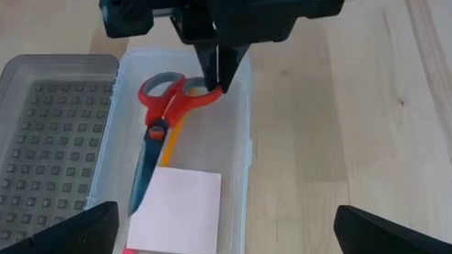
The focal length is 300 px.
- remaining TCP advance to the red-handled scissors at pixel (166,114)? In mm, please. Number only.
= 151
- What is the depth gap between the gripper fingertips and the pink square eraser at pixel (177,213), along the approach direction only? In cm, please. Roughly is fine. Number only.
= 14
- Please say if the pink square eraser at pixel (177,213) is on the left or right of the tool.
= left
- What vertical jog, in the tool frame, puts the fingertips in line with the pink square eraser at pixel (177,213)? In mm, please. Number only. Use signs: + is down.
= 73
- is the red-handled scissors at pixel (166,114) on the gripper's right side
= no
